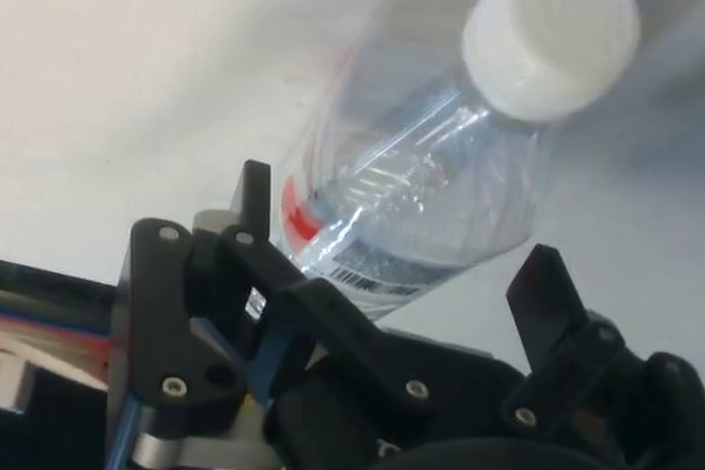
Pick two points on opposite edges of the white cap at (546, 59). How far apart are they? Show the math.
Actual span ≈ 3.3 cm
Edge pixels: (463, 59), (631, 59)
Apparent span = 631 - 463 = 168 px
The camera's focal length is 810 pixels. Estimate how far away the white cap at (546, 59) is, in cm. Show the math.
Depth = focal length × actual span / apparent span = 810 × 3.3 / 168 = 15.9 cm
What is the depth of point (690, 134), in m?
0.254
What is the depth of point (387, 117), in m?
0.212
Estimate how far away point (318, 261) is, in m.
0.257
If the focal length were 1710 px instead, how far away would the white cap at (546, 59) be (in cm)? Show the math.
Depth = focal length × actual span / apparent span = 1710 × 3.3 / 168 = 33.6 cm
